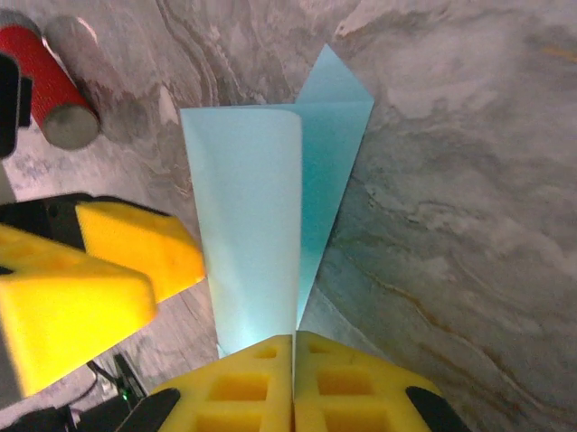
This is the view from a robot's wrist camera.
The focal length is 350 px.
- How far is the paper plane at (243, 225) from me, looking through this camera in inches? A rough figure will do.
- roughly 5 inches
- farther from camera: the surface at (458, 142) than the surface at (272, 94)? Write 1 for yes and 0 for no.
- 0
- Say which is nearer to the lens: the surface at (380, 338) or the surface at (148, 125).
- the surface at (380, 338)
- Depth estimate for the surface at (185, 71), please. [inches] A rough figure will do.
- roughly 6 inches
- Please report the distance between the lens and the surface at (27, 298). [inches] A rough figure will do.
- roughly 4 inches
